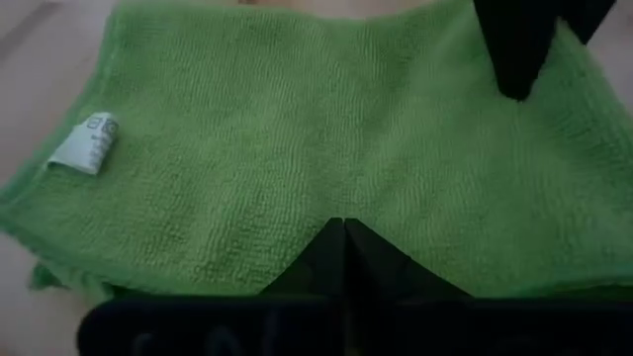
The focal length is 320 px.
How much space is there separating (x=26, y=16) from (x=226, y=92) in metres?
0.176

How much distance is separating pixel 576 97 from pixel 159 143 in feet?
0.487

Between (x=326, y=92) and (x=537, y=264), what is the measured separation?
0.101 m

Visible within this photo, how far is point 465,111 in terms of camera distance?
12.5 centimetres

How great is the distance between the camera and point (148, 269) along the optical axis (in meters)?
0.103

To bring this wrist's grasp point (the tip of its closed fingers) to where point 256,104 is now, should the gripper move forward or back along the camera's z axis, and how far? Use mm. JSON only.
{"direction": "forward", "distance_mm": 30}

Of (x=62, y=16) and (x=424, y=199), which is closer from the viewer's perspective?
(x=424, y=199)

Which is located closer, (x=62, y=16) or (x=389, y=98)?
(x=389, y=98)

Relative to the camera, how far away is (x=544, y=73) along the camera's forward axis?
0.108 metres

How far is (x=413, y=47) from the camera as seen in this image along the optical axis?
0.481 ft

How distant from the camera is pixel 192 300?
0.036 meters

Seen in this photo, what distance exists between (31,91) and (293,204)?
6.11 inches

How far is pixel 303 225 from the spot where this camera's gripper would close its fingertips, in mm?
16

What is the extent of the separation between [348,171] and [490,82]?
0.065 m

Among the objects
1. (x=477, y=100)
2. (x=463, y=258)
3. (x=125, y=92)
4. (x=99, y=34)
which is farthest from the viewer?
(x=99, y=34)

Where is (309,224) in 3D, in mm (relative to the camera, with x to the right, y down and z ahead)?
(-3, 15, 111)

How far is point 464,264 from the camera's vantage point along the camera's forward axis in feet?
0.337

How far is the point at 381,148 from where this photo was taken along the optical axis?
0.127 m

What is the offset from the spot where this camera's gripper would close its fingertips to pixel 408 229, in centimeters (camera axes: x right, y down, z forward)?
(2.1, -0.2, 0.0)

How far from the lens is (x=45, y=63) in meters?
0.176

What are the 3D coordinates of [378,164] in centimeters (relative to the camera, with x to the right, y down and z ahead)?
(2.3, -0.6, 12.4)

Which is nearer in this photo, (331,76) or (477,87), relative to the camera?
(477,87)

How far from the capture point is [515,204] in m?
0.104

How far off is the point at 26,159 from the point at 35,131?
0.018 metres

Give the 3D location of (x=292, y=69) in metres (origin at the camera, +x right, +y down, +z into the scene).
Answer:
(-0.012, -0.051, 0.147)

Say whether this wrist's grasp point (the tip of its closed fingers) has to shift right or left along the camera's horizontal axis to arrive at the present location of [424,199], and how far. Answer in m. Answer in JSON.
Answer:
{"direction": "right", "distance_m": 0.028}

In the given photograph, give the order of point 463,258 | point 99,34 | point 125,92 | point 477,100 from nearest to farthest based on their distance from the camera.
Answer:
point 463,258, point 477,100, point 125,92, point 99,34
